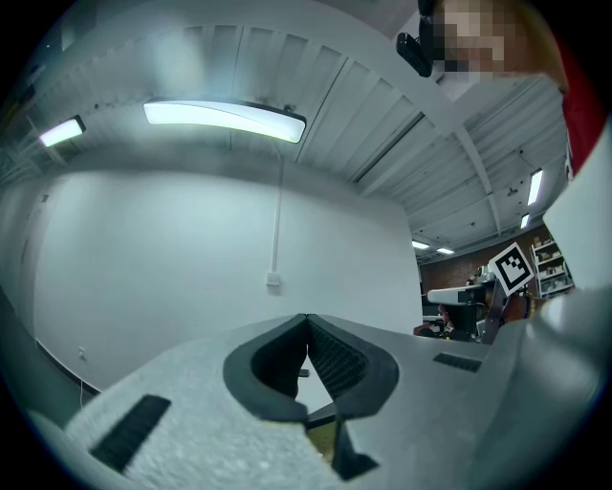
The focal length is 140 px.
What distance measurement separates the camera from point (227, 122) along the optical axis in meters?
0.736

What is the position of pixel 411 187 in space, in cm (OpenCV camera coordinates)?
(162.8, -86.4, 182.8)

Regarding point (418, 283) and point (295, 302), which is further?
point (418, 283)

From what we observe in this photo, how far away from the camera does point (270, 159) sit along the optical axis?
4.677 ft

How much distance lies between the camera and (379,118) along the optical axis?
97.6cm

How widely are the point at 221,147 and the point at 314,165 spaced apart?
1065 mm

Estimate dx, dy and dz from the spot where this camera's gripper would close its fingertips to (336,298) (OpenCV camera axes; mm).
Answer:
(261, 423, 1085)

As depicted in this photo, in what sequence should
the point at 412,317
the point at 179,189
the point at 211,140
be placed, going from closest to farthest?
the point at 179,189, the point at 211,140, the point at 412,317

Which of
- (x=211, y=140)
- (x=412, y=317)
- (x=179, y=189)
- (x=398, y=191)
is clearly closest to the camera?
(x=179, y=189)

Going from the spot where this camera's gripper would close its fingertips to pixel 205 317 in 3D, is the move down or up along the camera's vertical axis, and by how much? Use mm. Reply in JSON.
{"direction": "down", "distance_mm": 451}

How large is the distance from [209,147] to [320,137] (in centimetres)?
117.3

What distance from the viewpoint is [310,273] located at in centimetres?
118.3

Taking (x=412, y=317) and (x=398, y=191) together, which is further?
(x=398, y=191)

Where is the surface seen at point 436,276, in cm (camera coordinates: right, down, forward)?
(547.7, 136.3, 470.7)

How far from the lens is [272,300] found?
3.302ft

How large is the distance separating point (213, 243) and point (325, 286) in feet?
3.154

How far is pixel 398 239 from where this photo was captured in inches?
70.45

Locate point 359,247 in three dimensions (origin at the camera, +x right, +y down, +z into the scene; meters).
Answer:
(0.569, 0.041, 1.466)

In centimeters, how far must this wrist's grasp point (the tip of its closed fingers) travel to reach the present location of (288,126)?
109.6

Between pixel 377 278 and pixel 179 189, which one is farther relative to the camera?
pixel 377 278

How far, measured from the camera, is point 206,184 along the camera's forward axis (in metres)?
1.084

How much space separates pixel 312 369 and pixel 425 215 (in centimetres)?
338.0

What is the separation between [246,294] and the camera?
95.7 cm

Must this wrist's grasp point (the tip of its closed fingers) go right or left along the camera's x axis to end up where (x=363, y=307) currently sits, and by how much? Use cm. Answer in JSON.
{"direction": "right", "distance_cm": 55.7}

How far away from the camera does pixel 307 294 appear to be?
111.8cm

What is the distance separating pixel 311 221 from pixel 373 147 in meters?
1.064

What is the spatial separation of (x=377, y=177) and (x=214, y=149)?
1.840 metres
